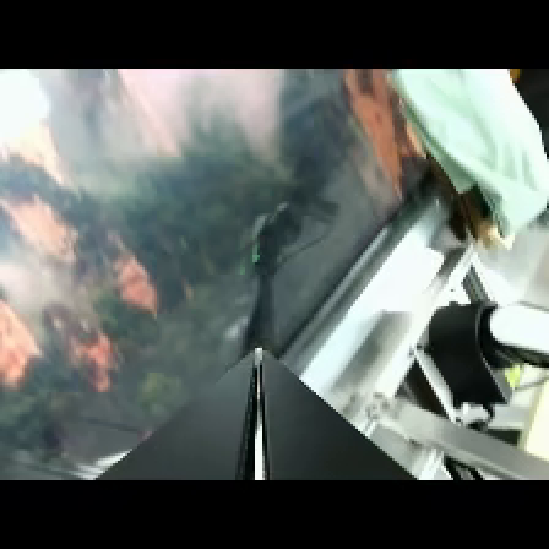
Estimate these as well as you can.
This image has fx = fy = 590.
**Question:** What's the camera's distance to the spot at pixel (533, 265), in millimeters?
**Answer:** 1111 mm.

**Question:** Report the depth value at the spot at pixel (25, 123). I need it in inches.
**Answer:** 19.2 in.

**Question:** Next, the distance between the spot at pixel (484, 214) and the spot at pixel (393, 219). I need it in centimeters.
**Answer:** 18.4 cm.

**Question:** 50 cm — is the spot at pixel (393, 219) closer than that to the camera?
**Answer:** No.

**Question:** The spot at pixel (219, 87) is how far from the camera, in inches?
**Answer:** 25.0 in.

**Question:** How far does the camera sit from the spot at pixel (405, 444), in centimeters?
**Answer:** 76.7 cm.

